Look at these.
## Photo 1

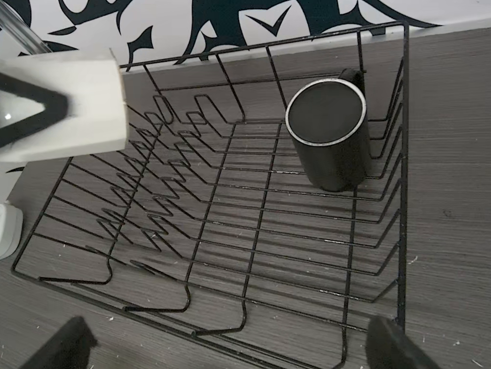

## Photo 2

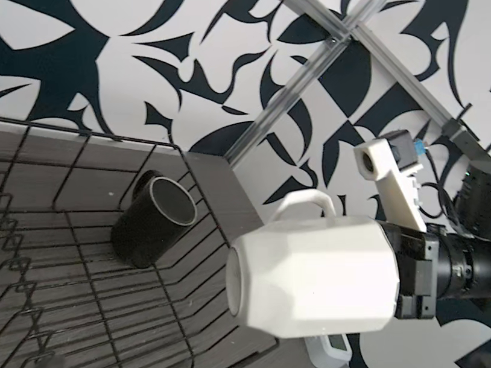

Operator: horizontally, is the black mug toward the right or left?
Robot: left
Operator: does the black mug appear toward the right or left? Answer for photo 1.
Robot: right
